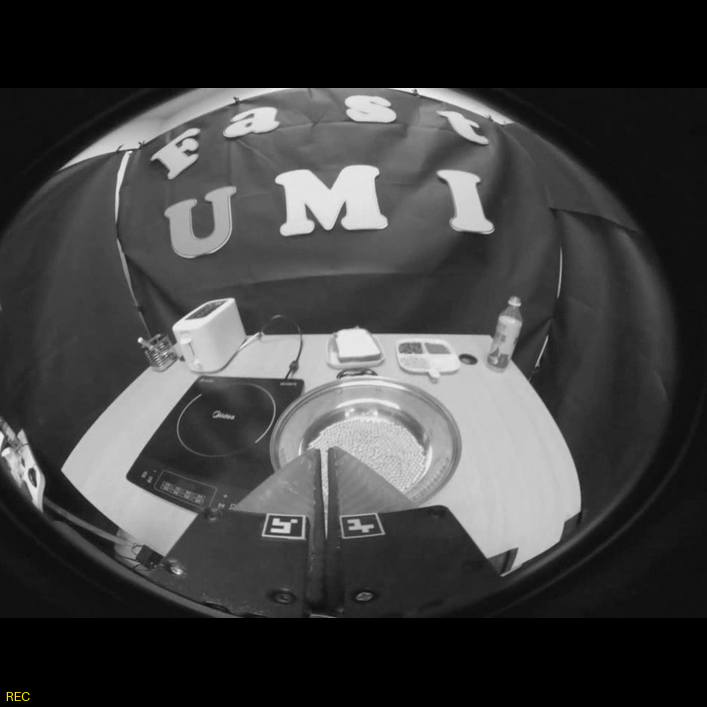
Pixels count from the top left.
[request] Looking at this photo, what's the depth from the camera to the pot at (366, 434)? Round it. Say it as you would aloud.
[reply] thirty-nine centimetres
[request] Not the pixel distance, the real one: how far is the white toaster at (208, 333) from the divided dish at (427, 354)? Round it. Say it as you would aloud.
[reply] fifty-eight centimetres
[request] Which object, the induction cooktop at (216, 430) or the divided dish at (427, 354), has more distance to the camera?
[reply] the divided dish
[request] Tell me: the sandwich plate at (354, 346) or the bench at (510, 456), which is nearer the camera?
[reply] the bench
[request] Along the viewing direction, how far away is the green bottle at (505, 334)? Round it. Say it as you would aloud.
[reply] forty-nine centimetres
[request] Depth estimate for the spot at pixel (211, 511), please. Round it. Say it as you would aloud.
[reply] six centimetres
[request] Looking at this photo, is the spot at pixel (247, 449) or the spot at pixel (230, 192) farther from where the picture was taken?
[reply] the spot at pixel (230, 192)
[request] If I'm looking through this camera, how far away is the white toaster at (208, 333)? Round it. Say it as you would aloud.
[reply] fifty-two centimetres
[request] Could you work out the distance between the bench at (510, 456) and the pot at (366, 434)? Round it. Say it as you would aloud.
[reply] twenty-eight centimetres
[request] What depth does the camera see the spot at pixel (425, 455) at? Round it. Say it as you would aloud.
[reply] thirty-four centimetres
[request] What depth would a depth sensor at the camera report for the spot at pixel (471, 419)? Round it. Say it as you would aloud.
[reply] forty-two centimetres
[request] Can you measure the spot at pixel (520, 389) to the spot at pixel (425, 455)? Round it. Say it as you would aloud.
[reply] thirty-four centimetres
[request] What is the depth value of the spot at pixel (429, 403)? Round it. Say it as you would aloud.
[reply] thirty-nine centimetres
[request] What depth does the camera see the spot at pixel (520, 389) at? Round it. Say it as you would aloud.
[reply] forty-eight centimetres
